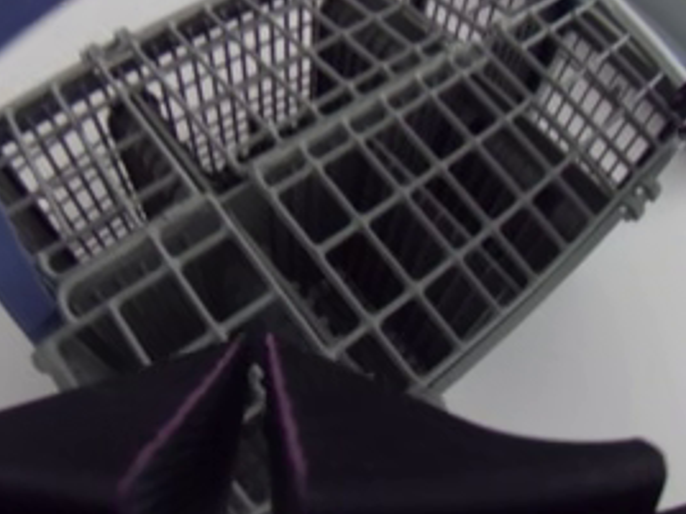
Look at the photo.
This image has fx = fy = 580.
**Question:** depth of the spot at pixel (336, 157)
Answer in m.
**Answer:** It's about 0.159 m away.

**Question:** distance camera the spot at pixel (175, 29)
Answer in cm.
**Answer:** Estimated at 17.6 cm.

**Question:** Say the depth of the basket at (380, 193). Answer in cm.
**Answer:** Estimated at 16.5 cm.

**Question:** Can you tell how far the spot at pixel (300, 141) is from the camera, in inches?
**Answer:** It's about 6.2 in away.

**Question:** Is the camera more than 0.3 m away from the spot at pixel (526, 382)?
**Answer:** No.

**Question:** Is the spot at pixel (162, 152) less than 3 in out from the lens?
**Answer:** No.

